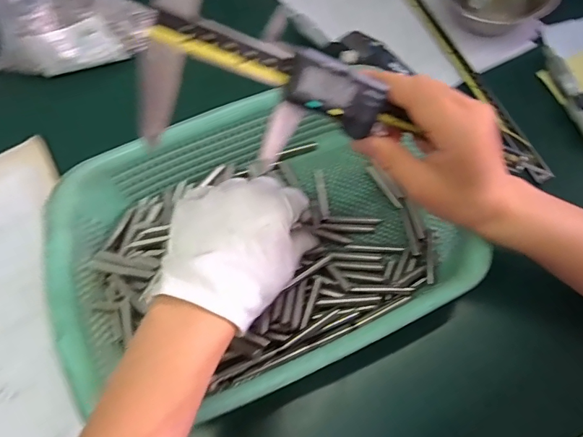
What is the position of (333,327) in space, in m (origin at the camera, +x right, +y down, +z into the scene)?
(0.034, 0.083, 0.333)

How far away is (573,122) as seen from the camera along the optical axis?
1.250ft

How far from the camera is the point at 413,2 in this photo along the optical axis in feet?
1.52

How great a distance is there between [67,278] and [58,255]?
0.058 ft

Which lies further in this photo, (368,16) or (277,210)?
(368,16)

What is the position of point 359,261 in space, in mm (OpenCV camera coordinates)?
(59, 36, 362)

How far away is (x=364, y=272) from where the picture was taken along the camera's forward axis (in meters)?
0.35

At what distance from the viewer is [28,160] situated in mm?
465

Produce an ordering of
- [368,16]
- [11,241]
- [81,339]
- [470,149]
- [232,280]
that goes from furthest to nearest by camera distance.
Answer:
[368,16]
[11,241]
[81,339]
[232,280]
[470,149]

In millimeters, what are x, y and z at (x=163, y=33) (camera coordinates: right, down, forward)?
(-52, -79, 193)

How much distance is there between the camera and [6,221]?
43.8 centimetres

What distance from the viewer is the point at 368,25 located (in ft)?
1.55

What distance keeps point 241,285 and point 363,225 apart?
142mm

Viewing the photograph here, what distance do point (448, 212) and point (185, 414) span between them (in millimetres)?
185

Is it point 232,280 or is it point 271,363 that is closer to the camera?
point 232,280

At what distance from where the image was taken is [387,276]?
349 mm

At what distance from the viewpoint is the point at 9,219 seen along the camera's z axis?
0.44 meters

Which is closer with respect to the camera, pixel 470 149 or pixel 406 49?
pixel 470 149

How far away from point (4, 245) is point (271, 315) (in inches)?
9.97

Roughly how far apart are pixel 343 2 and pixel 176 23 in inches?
13.94

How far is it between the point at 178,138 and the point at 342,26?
0.23 metres

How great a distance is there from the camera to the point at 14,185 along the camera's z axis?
453 millimetres

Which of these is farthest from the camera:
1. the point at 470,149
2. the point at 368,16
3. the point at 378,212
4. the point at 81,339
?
the point at 368,16
